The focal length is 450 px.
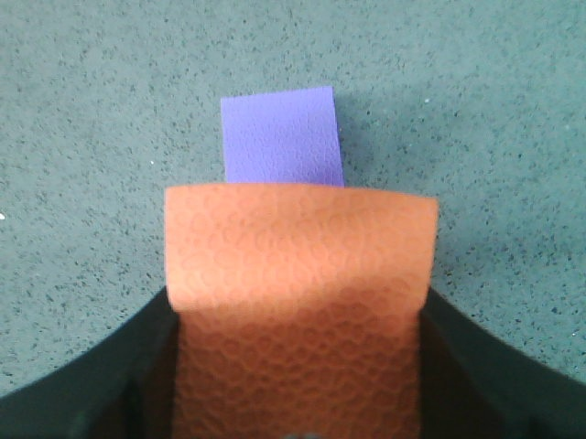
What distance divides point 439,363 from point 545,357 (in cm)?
21.1

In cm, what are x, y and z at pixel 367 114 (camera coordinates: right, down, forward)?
(4.8, -5.5, 29.4)

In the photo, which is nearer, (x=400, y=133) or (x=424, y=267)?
(x=424, y=267)

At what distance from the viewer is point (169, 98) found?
1.014 feet

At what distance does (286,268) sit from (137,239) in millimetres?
218

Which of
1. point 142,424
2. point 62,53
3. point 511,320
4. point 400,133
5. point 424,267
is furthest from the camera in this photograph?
point 62,53

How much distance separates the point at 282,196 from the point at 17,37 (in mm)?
331

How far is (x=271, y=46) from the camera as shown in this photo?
1.021ft

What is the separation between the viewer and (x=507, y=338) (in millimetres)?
257

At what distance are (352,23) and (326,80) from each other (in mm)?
46

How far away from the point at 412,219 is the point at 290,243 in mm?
27

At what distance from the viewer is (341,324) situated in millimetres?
95

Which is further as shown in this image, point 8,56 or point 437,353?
point 8,56

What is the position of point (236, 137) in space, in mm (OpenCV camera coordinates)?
(-30, -32, 235)

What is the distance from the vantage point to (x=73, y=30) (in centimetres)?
32.8

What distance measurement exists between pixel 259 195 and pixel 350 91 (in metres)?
0.220

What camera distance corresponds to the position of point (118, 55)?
0.320 m

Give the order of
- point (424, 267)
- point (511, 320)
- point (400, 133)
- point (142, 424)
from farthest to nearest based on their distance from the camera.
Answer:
1. point (400, 133)
2. point (511, 320)
3. point (424, 267)
4. point (142, 424)

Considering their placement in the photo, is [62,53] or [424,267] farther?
[62,53]

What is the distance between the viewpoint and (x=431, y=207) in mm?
98

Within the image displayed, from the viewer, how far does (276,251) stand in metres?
0.095

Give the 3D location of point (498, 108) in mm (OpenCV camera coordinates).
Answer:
(130, -58, 287)

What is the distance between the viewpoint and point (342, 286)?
95mm
